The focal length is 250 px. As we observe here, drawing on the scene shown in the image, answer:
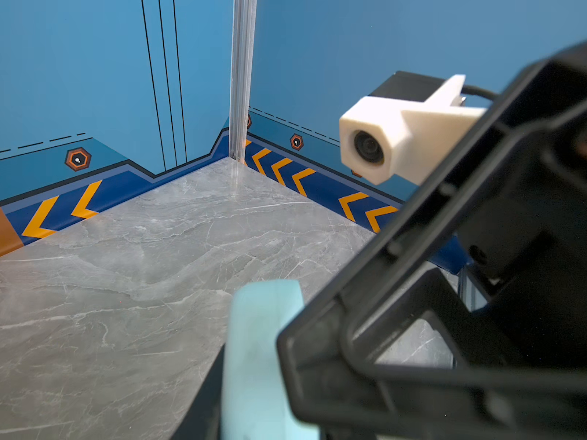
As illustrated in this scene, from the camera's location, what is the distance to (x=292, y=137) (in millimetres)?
736

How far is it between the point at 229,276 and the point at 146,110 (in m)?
0.41

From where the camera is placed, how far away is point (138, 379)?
12.39 inches

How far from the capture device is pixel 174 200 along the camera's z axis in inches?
23.36

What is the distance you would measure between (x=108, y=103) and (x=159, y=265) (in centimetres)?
32.6

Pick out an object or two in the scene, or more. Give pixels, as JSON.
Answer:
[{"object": "pale blue oval charging case", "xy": [260, 343]}]

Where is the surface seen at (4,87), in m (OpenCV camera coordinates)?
(-0.441, -0.190, 0.336)

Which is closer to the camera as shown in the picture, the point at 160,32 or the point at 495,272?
the point at 495,272

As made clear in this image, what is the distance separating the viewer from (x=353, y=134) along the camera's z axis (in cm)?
13.7

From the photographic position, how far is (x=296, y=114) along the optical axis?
2.299 feet

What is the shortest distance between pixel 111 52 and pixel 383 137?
1.852 feet

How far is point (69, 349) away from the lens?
1.046 ft

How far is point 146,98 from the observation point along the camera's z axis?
529 millimetres

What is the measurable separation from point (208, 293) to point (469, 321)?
39.8 cm

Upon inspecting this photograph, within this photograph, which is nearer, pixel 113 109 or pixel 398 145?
pixel 398 145

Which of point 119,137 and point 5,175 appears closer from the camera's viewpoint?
point 5,175

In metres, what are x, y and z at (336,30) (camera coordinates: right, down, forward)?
(0.096, -0.404, 0.566)

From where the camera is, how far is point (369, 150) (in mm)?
137
